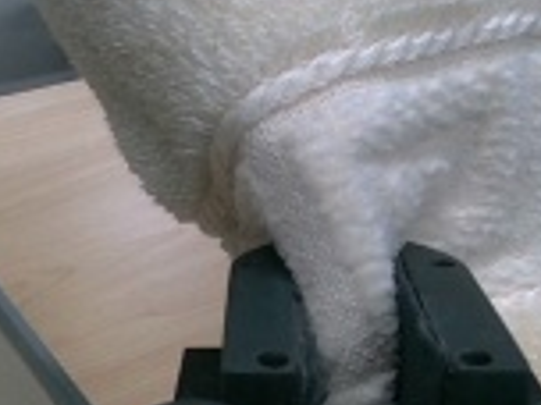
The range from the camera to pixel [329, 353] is 9cm.
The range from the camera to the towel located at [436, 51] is 11cm.
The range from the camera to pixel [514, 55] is 12cm.
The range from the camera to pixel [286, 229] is 9cm.
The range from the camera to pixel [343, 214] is 9cm.
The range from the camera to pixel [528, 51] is 12cm.
